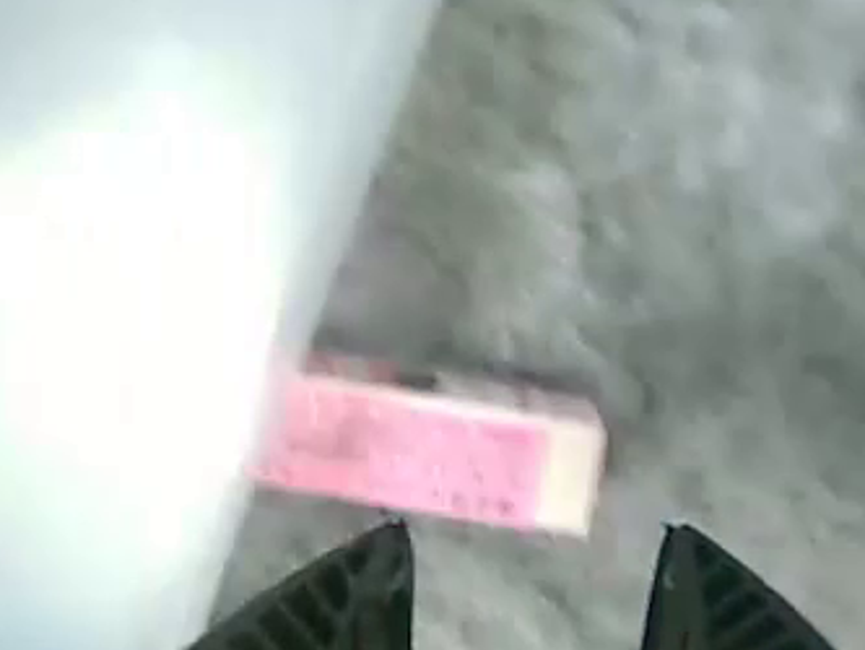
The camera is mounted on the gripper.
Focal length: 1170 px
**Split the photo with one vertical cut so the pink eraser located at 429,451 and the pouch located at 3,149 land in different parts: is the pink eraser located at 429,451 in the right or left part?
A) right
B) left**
A

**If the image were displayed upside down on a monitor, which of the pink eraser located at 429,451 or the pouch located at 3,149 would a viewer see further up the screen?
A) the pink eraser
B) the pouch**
A

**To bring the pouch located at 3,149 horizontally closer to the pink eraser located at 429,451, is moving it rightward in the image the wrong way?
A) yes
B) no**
B

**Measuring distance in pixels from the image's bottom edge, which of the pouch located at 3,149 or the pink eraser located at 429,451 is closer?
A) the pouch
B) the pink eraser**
B

